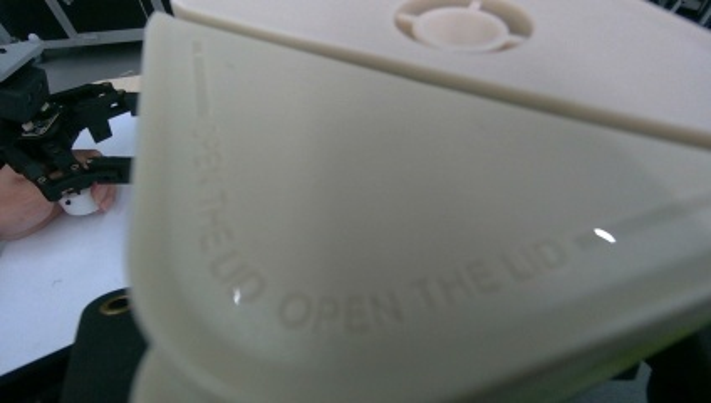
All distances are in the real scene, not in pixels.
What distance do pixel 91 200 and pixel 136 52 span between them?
5.267ft

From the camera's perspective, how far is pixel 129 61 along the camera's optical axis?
1.60 meters

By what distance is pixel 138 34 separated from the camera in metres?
1.56

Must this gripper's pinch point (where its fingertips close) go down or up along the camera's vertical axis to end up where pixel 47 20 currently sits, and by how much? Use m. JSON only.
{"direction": "up", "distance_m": 0.761}

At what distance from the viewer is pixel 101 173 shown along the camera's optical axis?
0.953 ft

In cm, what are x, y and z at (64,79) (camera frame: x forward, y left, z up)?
(157.7, 126.5, 52.8)

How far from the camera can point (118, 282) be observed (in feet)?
1.10

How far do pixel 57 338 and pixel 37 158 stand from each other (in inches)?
5.91

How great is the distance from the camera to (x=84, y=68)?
1616 millimetres

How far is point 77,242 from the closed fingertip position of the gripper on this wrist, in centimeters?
38.1

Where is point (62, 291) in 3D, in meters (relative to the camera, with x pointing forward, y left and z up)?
(0.330, 0.266, -0.082)

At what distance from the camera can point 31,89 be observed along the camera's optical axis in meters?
0.28

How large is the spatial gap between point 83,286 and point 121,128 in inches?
8.80

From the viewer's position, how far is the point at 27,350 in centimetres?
29.9

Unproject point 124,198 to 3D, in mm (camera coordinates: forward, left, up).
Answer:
(395, 251, 2)

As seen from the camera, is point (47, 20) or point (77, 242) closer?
point (77, 242)

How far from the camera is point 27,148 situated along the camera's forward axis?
29.1 cm

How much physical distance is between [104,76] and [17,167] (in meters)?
1.60

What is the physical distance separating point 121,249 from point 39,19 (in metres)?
1.79

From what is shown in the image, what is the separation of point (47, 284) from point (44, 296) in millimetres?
12

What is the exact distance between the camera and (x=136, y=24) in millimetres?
1525
